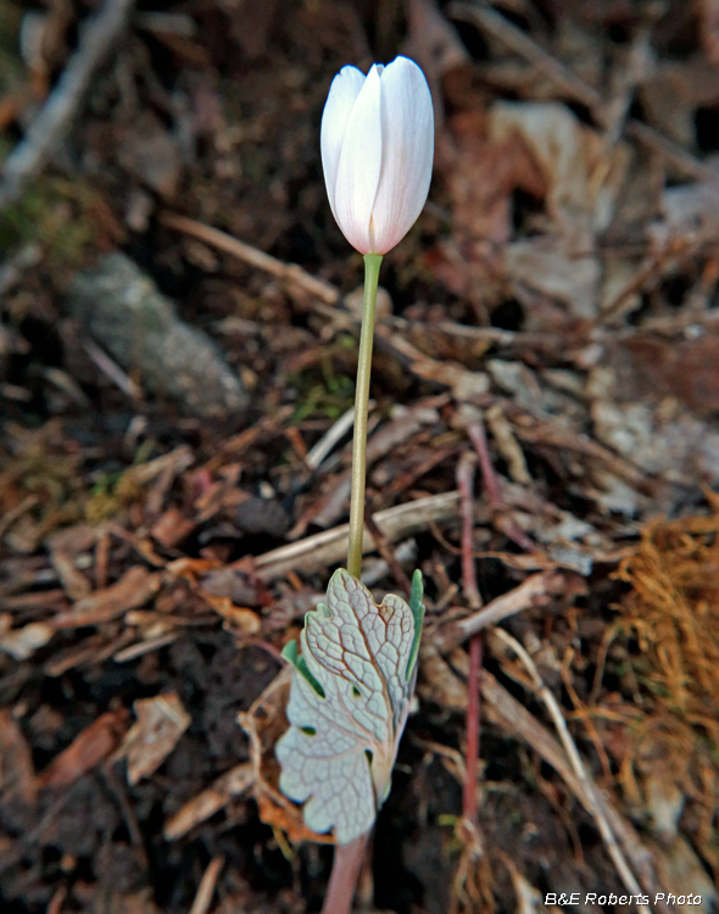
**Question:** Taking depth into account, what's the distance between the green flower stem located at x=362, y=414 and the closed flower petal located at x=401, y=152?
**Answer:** 4.0 centimeters

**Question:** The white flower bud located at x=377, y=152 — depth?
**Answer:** 12.6 centimeters

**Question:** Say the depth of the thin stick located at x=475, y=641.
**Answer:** 15.7 centimeters

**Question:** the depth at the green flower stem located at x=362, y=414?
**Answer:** 13.0 centimeters

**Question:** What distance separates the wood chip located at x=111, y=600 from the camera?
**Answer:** 17.4 centimeters

